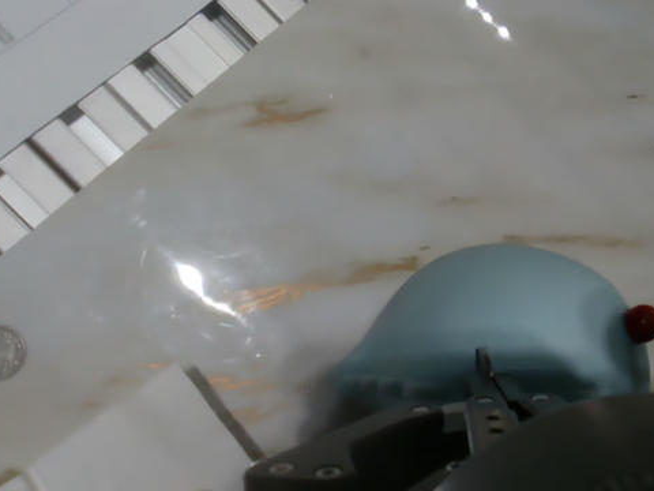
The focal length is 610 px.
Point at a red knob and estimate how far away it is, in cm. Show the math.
Position in the image: (641, 318)
Edge pixels: (643, 306), (643, 343)
Size in pixels = 343 - 306 = 37 px
Actual size ≈ 1.3 cm
Depth = focal length · actual size / size in pixels = 610 · 1.3 / 37 = 21.4 cm
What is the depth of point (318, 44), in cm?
33.4
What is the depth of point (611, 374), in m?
0.225
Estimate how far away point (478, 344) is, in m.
0.227
